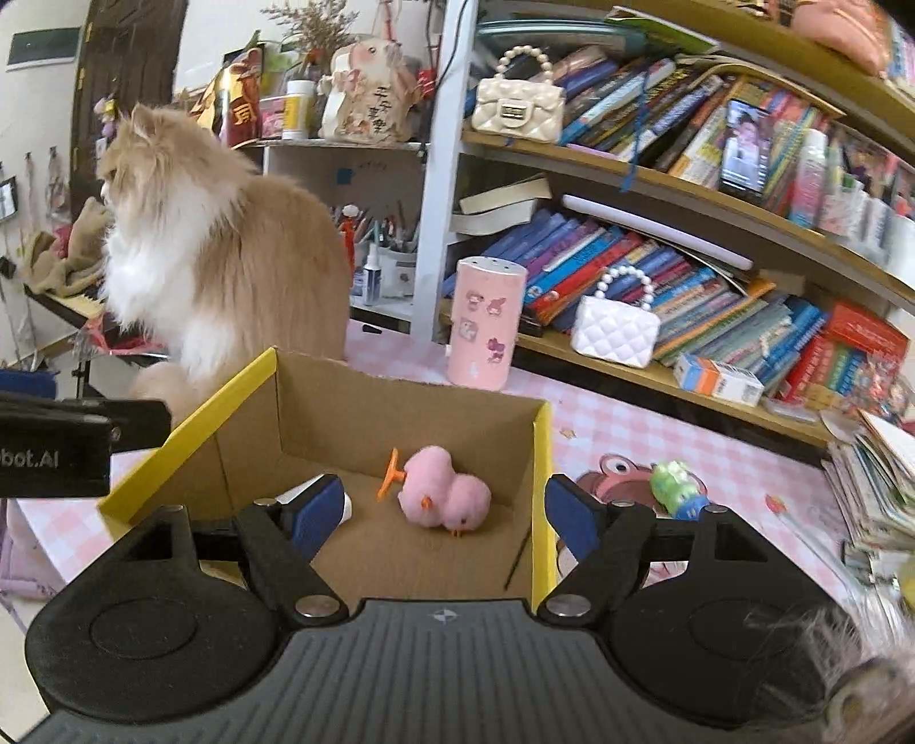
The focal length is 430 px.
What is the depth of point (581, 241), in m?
0.626
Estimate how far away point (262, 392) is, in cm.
35.1
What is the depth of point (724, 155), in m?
0.458
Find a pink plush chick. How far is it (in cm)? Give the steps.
Location: (436, 497)
Endpoints: (387, 471), (488, 506)
Apparent size = sqrt((488 - 387)^2 + (506 - 471)^2) = 107 px
Physical size: about 9.0 cm
Distance = focal length * physical size / apparent size = 430 * 9.0 / 107 = 36.2 cm
